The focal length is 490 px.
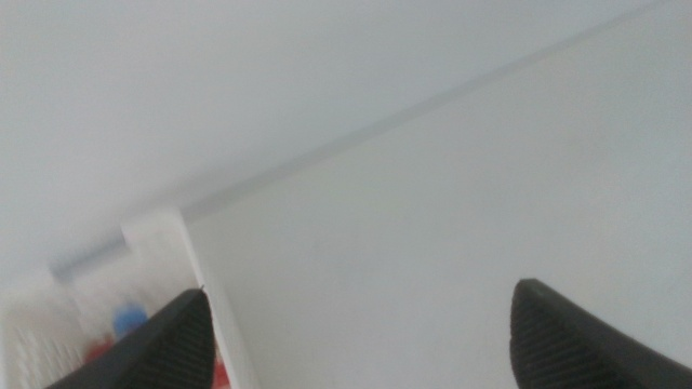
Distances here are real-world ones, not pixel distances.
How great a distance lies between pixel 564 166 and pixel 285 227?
0.351m

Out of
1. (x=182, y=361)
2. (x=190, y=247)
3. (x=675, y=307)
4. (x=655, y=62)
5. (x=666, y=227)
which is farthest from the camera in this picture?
(x=655, y=62)

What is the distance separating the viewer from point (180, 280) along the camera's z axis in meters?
0.539

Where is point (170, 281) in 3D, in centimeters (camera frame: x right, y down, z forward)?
(-19.7, 9.1, 53.3)

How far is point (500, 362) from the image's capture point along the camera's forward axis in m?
0.496

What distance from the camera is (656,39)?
672 millimetres

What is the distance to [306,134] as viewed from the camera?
61.8 centimetres

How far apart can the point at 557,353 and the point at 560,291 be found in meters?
0.472

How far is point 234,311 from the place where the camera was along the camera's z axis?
572mm

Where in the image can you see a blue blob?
(131, 320)

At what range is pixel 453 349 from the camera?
0.509 metres

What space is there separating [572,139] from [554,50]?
5.93 inches

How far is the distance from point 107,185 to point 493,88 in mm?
503

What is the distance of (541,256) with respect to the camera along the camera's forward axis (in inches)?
21.46

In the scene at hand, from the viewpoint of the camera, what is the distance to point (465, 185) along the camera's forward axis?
606mm

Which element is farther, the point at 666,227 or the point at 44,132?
the point at 666,227

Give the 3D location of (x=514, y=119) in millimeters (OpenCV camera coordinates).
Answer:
(213, -103, 644)
